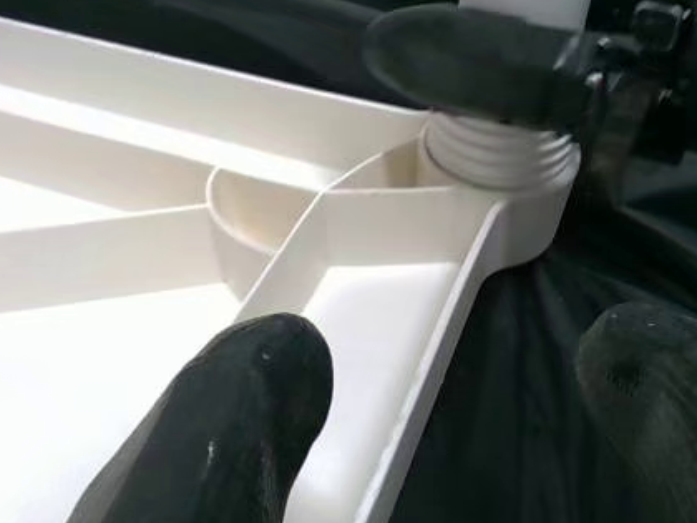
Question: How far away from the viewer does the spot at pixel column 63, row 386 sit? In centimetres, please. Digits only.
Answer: 18.4

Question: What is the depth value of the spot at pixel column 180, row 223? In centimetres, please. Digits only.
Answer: 20.0

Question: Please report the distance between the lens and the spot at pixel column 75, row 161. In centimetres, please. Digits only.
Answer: 24.2

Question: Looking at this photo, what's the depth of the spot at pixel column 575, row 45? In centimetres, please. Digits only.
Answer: 15.1

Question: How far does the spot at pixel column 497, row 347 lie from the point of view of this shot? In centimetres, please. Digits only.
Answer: 20.1

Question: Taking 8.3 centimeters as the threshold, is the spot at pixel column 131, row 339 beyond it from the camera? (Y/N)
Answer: Y

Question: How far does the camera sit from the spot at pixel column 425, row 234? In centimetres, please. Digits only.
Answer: 19.9

